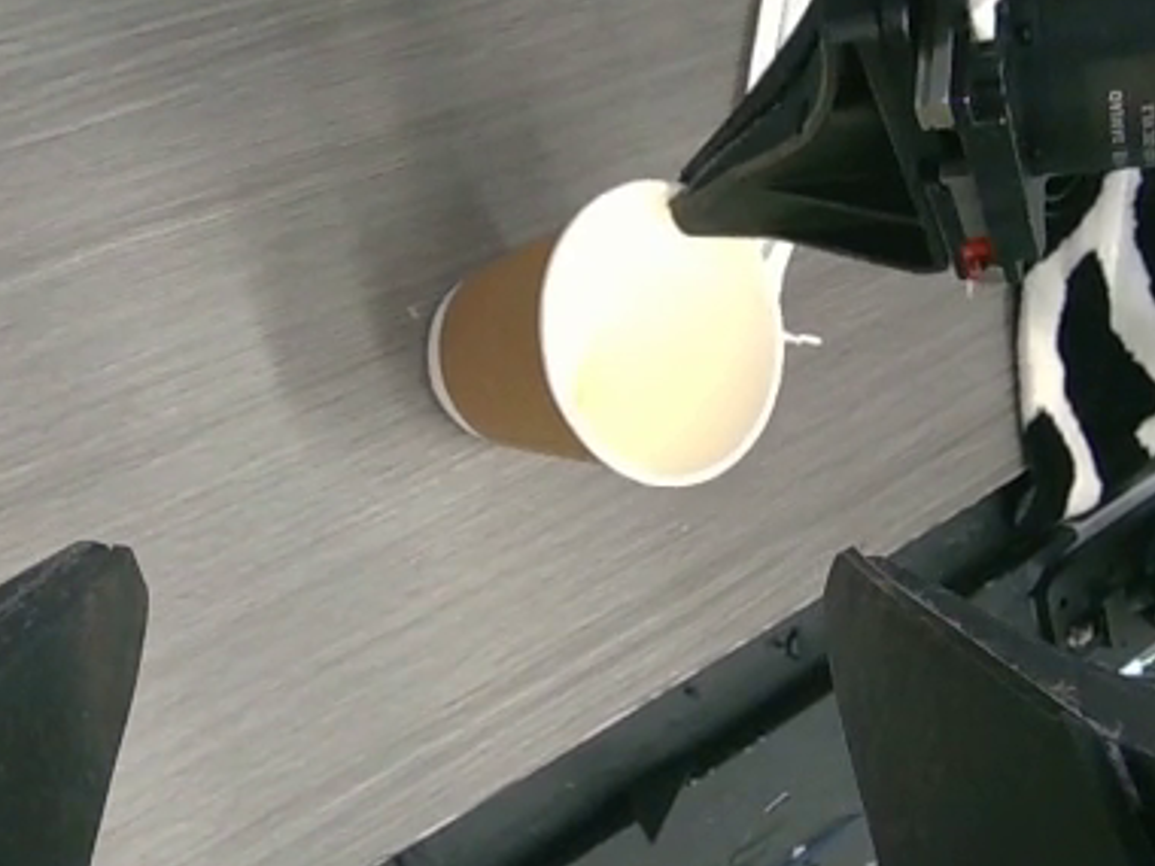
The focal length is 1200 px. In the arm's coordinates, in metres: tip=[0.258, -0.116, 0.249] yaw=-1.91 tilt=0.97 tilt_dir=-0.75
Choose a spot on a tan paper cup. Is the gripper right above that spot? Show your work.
Tan paper cup: pixel (621, 344)
Where the gripper would land: (91, 467)
Error right in the image ~ 0.129 m
Error up in the image ~ 0.035 m
Image right, in the arm's axes = (cos(yaw), sin(yaw)) = (cos(-1.91), sin(-1.91)) = (-0.333, -0.943)
Image up, in the arm's axes = (-sin(yaw), cos(yaw)) = (0.943, -0.333)
Move = error right * image right + error up * image up = 0.129 * (-0.333, -0.943) + 0.035 * (0.943, -0.333) = (-0.010, -0.133) m
Goal = tip + move = (0.258, -0.116) + (-0.010, -0.133) = (0.248, -0.249) m
Length of the move = sqrt((-0.010)**2 + (-0.133)**2) = 0.133 m
Lined up (within 0.02 m)? 0.133 >= 0.02, so no
